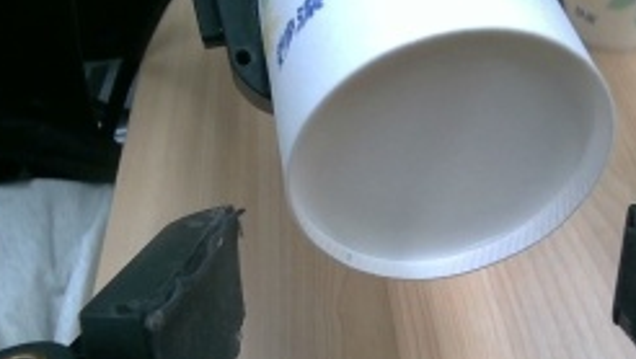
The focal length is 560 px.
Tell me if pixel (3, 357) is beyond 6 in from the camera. No.
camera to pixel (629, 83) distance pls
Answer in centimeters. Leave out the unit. 29
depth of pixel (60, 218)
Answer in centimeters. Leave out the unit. 32
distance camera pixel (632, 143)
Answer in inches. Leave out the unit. 10
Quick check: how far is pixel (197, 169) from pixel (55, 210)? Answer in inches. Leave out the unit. 3
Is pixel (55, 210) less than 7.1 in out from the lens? No.
